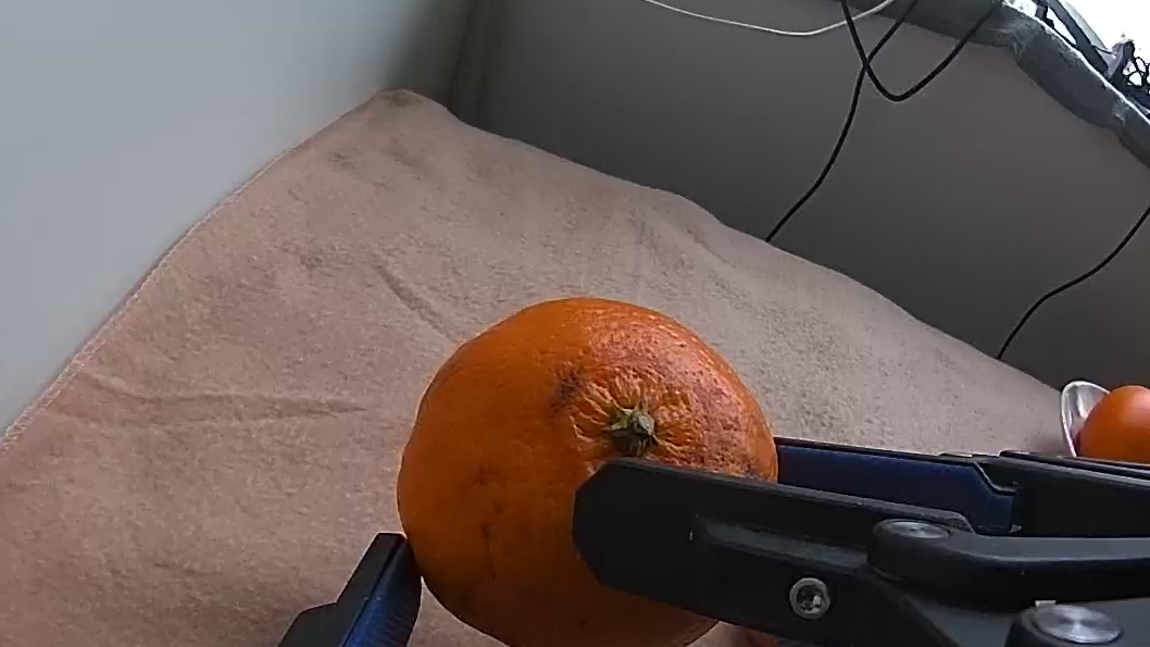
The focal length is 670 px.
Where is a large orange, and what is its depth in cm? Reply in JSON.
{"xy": [571, 384], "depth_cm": 10.8}
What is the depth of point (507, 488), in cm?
10.3
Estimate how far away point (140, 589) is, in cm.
12.6
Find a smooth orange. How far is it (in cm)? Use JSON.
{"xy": [1133, 427], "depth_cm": 26.2}
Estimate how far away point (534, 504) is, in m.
0.10
